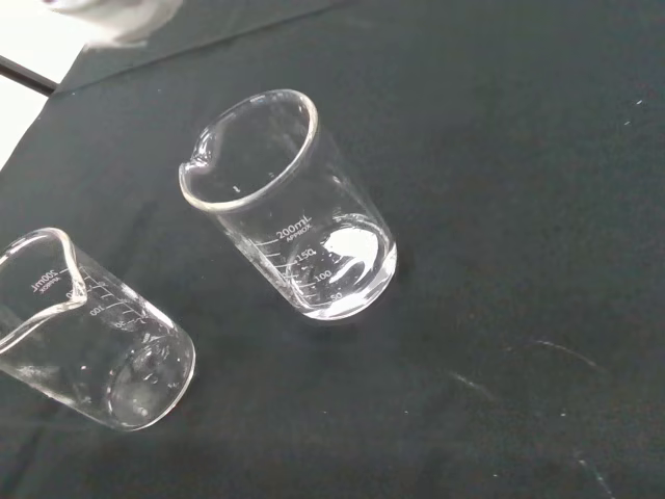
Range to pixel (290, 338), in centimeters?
I'd estimate 32.7 centimeters.

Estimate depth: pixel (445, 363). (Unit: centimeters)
It's about 27.8 centimeters away.

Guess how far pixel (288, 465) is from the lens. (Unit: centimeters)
28.3 centimeters, roughly.

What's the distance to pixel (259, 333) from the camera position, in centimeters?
It's roughly 33.9 centimeters from the lens.

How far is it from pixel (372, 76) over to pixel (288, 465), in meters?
It comes to 0.265 meters.

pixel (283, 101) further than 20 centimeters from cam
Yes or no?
Yes.

